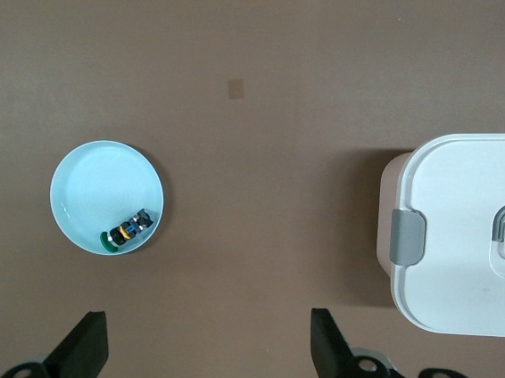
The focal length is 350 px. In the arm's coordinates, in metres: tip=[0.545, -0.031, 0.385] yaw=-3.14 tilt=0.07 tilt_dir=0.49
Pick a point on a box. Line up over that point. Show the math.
Box: pixel (467, 235)
Spot straight below the gripper: (241, 195)
Error right in the image ≈ 0.260 m
Error up in the image ≈ -0.026 m
Image right, in the arm's axes = (cos(yaw), sin(yaw)) = (cos(-3.14), sin(-3.14)) = (-1.000, -0.002)
Image up, in the arm's axes = (-sin(yaw), cos(yaw)) = (0.002, -1.000)
Move = error right × image right + error up × image up = 0.260 × (-1.000, -0.002) + (-0.026) × (0.002, -1.000) = (-0.260, 0.025) m
Target = tip + move = (0.545, -0.031) + (-0.260, 0.025) = (0.285, -0.006) m
Distance to move = √((-0.260)² + 0.025²) = 0.261 m
Already lined up (within 0.02 m)? 0.261 ≥ 0.02, so no
